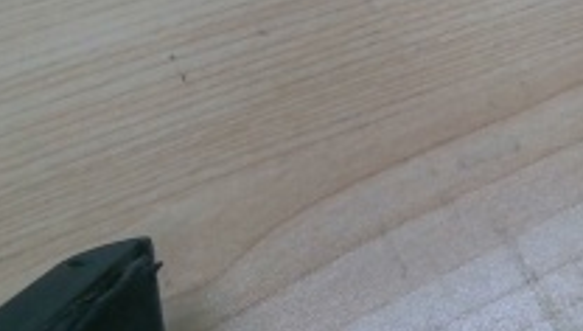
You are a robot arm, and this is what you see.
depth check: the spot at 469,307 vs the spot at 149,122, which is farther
spot at 149,122
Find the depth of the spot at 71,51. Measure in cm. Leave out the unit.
13.8
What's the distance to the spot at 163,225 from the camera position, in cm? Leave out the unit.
11.3
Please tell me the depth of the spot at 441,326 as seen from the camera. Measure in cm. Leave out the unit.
9.5
